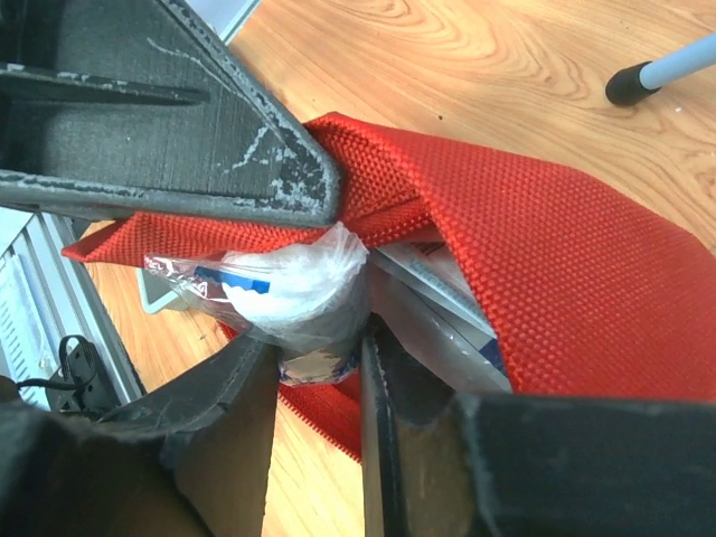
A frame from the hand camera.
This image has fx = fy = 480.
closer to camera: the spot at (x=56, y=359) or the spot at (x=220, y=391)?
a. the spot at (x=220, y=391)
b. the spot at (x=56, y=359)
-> a
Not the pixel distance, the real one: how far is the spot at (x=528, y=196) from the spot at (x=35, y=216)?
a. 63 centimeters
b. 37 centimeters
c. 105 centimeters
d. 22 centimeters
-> a
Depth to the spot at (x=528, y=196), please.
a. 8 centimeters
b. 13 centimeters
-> a
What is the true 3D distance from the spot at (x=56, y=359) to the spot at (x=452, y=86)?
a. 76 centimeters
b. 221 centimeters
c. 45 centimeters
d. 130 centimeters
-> c
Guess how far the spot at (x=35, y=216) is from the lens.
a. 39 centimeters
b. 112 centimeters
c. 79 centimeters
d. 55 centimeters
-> d
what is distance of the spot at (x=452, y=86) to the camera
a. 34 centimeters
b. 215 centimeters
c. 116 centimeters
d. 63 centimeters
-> a
